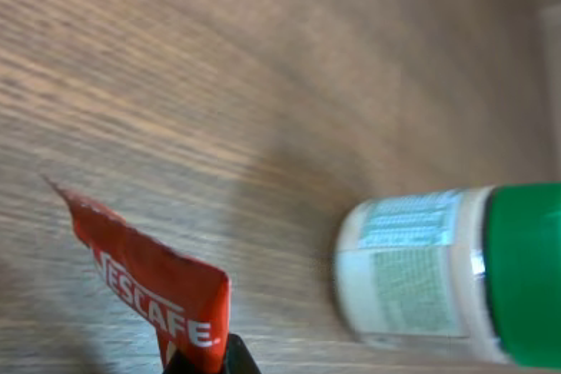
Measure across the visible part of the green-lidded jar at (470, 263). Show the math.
Real span ≈ 6.1 cm
Edge pixels: (470, 189), (470, 358)
Span in the image = 358 - 189 = 169 px
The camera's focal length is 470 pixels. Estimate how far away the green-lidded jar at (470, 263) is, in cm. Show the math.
Distance from the camera = focal length · real span / span in the image = 470 · 6.1 / 169 = 17.0 cm
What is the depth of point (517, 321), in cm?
15.0
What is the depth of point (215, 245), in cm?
15.4
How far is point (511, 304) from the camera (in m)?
0.149
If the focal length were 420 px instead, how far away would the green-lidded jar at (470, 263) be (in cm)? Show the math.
Distance from the camera = focal length · real span / span in the image = 420 · 6.1 / 169 = 15.2 cm
